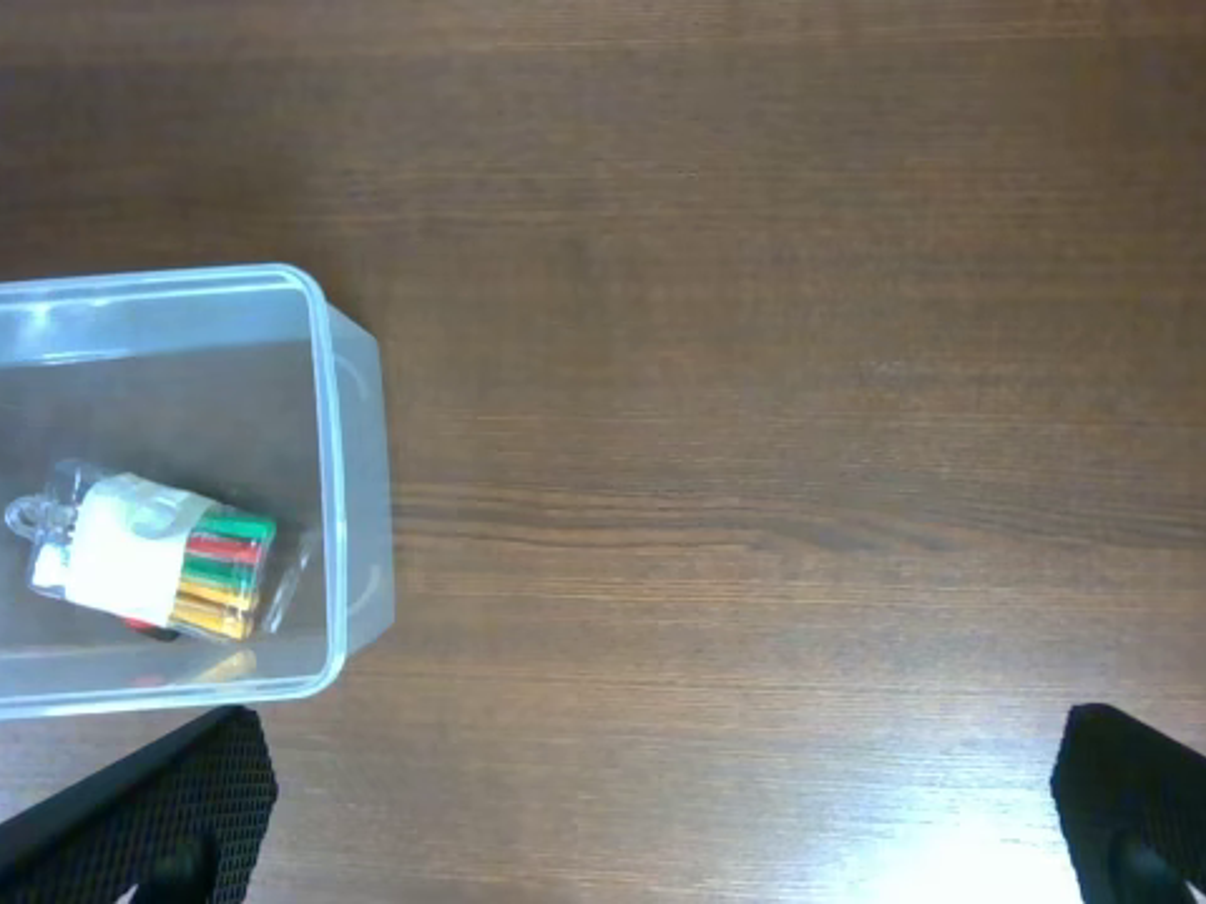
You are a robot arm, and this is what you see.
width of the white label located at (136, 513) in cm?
~5.8 centimeters.
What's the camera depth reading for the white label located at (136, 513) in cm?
~40.1 centimeters.
